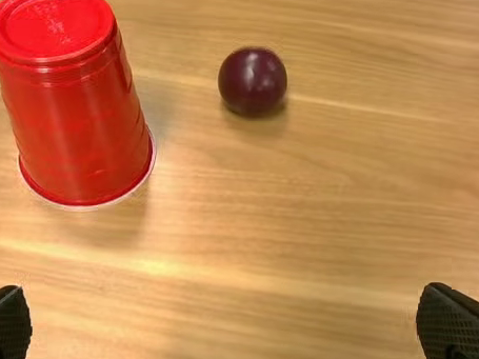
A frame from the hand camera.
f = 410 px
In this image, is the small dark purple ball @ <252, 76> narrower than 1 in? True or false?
false

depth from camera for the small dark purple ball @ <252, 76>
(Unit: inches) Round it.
12 in

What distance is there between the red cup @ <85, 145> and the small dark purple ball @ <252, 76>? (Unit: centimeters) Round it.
13 cm

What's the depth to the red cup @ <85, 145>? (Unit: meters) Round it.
0.24 m

